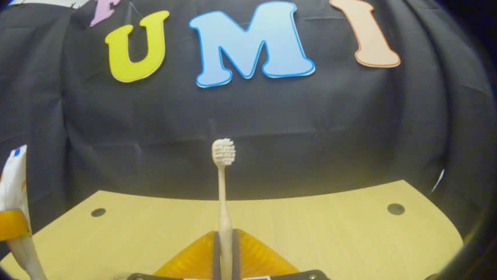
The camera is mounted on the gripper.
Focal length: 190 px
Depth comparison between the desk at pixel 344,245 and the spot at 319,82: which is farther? the spot at 319,82
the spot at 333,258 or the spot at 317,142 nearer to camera the spot at 333,258
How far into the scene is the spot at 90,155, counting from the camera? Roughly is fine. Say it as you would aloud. sixty-one centimetres
